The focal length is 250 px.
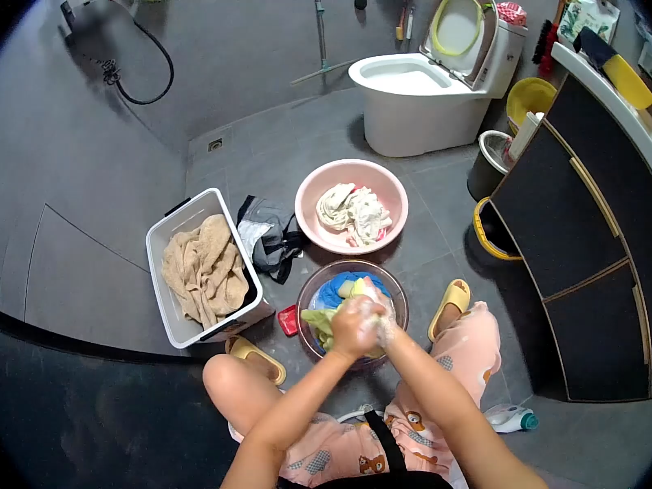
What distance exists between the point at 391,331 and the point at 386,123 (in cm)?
106.0

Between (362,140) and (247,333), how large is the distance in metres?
1.031

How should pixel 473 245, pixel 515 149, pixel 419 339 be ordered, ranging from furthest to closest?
pixel 473 245 → pixel 419 339 → pixel 515 149

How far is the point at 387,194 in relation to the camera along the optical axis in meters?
0.920

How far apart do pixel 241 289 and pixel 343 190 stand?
53.1cm

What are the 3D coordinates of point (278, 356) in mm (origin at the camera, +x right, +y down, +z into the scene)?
(-166, 387, 796)

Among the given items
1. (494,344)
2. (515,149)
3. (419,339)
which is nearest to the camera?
(494,344)

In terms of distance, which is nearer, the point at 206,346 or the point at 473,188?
the point at 206,346

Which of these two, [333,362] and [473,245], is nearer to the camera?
[333,362]

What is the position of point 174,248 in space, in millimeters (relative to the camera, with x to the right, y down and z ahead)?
(-498, 12, 720)

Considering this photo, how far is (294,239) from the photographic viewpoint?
0.945 m

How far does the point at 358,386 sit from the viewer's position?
2.457ft

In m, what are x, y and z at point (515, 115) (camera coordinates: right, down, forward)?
(0.836, -0.579, 0.765)

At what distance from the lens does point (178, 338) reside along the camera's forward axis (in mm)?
1208

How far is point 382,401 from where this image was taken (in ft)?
2.391

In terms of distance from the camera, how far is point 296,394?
0.348m

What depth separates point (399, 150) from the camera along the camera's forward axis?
1.217m

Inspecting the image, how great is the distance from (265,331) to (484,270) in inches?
34.83

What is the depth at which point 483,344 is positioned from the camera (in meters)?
0.343

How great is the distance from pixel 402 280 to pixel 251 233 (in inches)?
22.89

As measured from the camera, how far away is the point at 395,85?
80.3 cm

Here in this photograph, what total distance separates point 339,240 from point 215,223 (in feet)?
1.490
